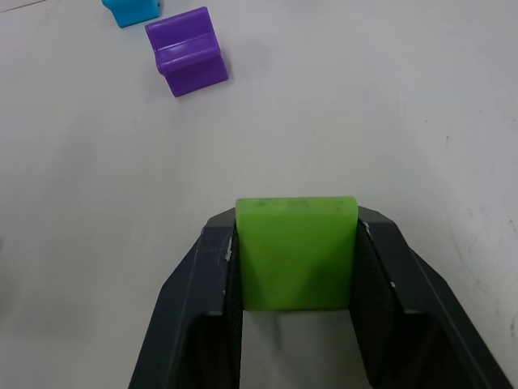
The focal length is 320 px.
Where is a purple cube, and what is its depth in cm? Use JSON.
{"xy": [184, 42], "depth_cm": 14.5}
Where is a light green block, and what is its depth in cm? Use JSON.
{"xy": [295, 241], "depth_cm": 7.7}
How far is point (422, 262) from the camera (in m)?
0.07
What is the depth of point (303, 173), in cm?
11.2
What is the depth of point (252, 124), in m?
0.13
